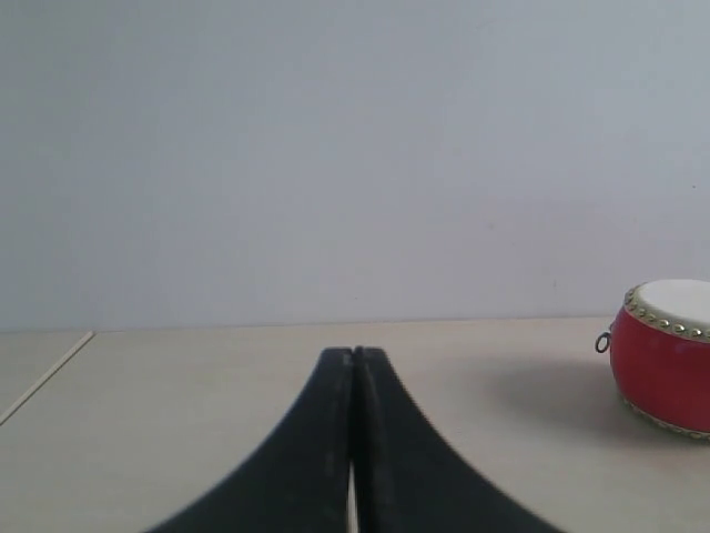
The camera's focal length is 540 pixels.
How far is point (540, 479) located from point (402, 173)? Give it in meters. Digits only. 0.340
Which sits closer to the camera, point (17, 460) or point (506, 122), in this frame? point (17, 460)
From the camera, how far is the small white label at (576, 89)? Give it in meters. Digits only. not in frame
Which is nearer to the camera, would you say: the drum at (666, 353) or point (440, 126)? drum at (666, 353)
